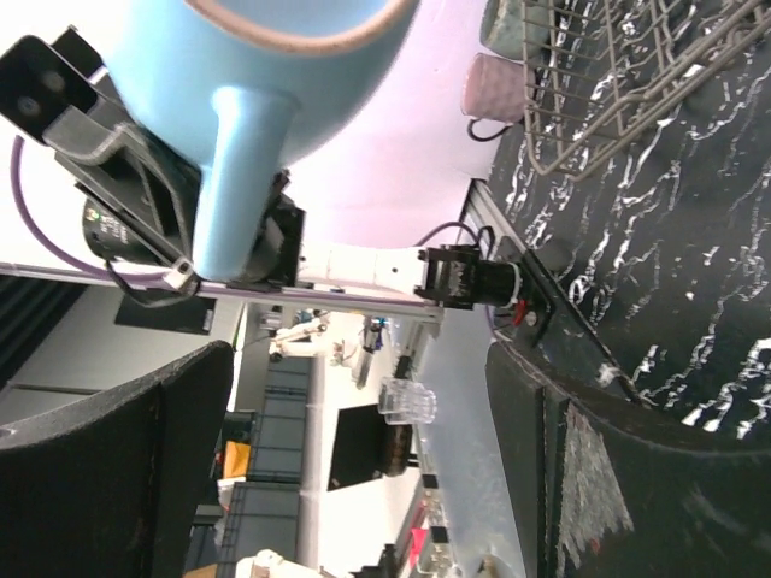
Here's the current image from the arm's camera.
**distance left right from fingers to the cup at pixel 271,66? I need it in inches.**
Left: 0.5 in

